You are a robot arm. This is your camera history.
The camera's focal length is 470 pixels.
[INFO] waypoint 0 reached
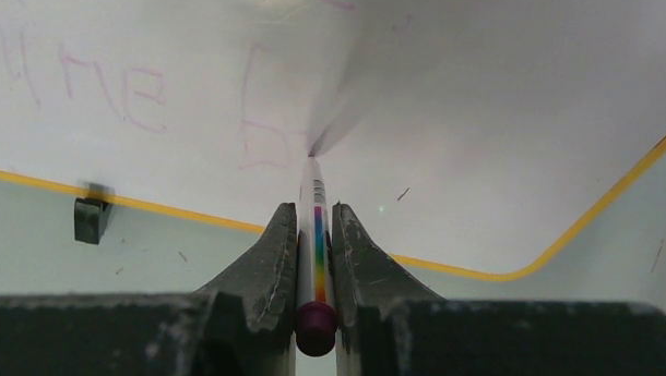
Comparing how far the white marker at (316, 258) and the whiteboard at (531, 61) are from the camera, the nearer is the white marker.
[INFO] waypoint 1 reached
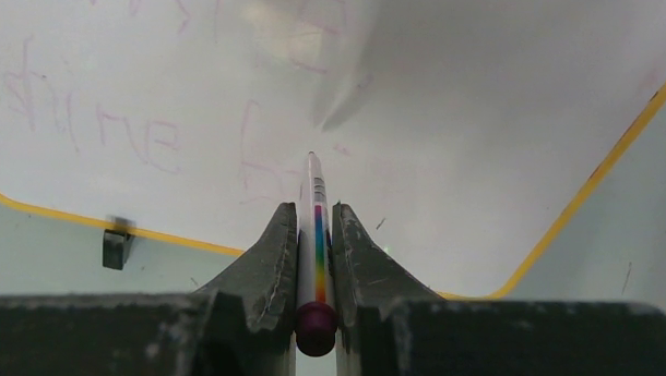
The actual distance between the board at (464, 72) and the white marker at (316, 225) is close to 13.3 cm.
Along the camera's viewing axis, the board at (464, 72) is 22.1 cm out.
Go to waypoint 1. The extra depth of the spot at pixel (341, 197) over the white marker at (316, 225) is 15.0 cm.
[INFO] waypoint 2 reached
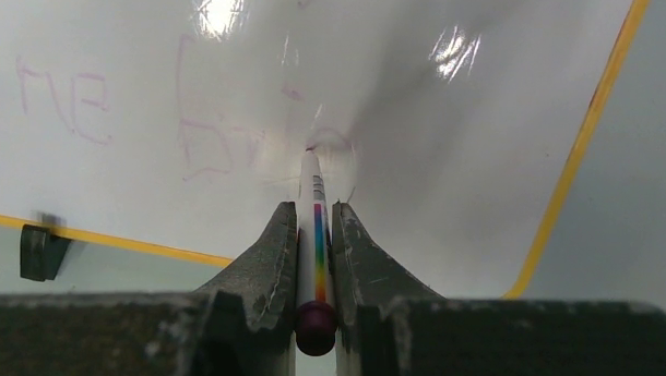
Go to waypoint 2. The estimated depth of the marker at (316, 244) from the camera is 11.9 cm.
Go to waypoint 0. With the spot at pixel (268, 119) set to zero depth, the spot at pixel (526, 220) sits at 4.8 cm.
